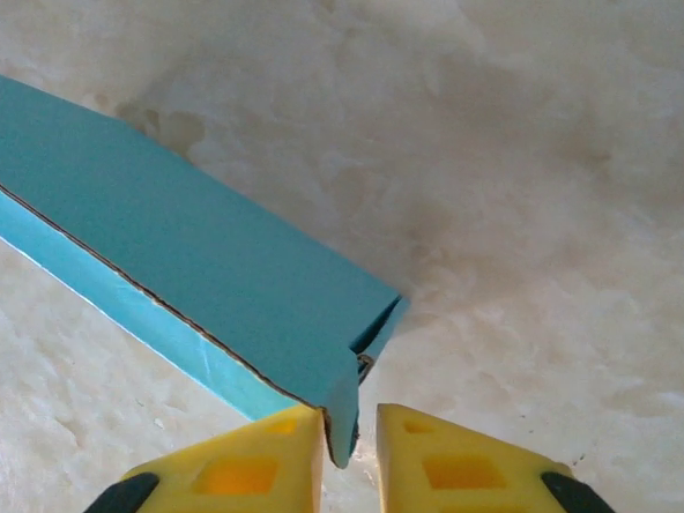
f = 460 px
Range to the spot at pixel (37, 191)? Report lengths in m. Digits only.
0.110
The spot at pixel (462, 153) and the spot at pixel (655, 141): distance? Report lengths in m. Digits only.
0.085
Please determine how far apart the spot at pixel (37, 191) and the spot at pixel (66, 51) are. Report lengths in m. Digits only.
0.215
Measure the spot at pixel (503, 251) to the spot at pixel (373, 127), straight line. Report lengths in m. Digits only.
0.089
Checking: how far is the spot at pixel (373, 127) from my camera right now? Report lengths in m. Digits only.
0.231
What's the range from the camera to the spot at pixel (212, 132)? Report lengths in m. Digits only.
0.251
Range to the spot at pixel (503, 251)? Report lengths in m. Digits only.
0.219
